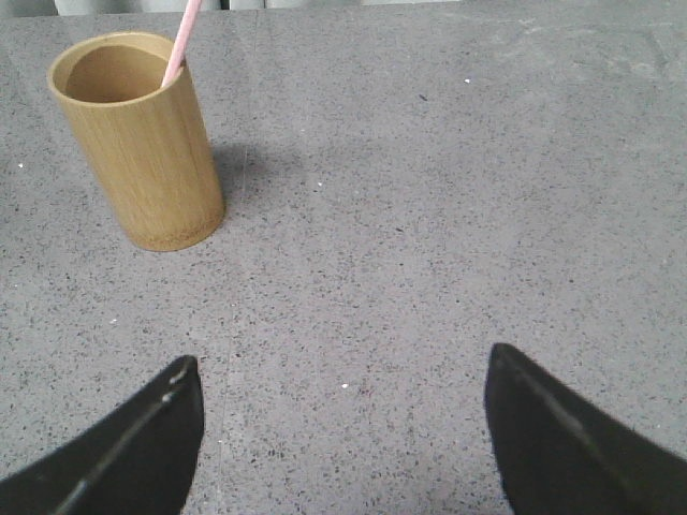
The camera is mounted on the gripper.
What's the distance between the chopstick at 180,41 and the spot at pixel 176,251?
They're about 15.3 cm apart.
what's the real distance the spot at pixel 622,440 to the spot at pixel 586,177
They're about 40.8 cm apart.
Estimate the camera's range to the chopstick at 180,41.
Looks like 30.2 cm.
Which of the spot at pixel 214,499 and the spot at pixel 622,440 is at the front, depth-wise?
I'd say the spot at pixel 622,440.
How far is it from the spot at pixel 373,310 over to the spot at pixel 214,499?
My estimate is 14.8 cm.
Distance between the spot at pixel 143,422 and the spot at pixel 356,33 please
~57.4 cm
